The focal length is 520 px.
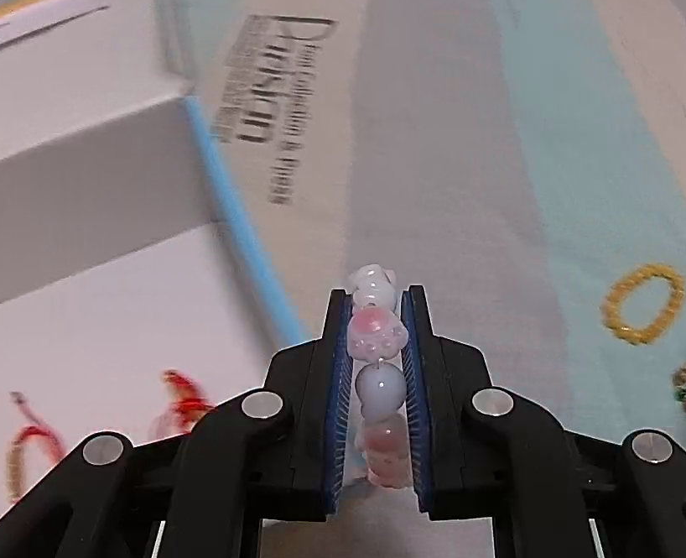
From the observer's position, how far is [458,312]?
33.5 centimetres

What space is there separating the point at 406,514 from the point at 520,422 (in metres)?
0.234

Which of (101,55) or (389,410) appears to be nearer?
(389,410)

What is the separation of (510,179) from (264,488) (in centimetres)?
36.9

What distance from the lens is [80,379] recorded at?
31.0cm

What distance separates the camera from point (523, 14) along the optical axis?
51.2 cm

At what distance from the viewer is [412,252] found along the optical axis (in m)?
0.359

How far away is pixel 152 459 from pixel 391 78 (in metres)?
0.442

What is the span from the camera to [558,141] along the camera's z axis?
412 millimetres

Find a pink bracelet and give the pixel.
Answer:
[376,373]

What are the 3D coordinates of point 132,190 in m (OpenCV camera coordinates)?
(-0.138, -0.053, 0.316)

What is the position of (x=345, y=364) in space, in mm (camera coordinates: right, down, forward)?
(0, 17, 104)

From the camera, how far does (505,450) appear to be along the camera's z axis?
71mm

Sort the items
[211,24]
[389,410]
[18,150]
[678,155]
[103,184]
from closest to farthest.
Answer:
1. [389,410]
2. [18,150]
3. [103,184]
4. [678,155]
5. [211,24]

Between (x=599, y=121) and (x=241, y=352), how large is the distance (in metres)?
0.372

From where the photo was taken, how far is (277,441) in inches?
3.09

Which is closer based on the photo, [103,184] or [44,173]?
[44,173]

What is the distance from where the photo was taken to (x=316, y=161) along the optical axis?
403mm
